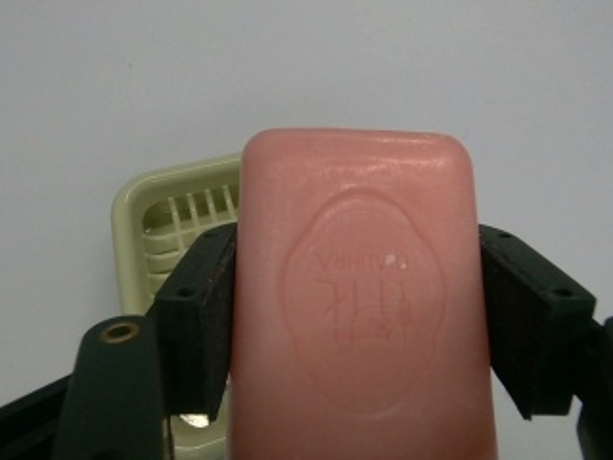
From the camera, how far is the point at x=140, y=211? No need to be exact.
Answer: 19 centimeters or so.
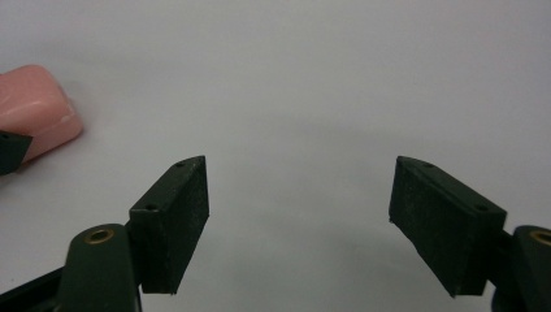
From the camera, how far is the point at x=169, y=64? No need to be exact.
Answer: 21 centimeters or so.
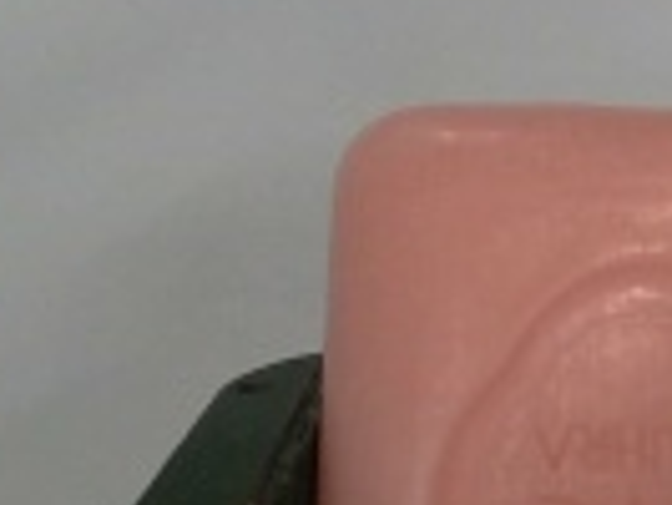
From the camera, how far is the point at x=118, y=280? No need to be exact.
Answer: 15 centimeters or so.
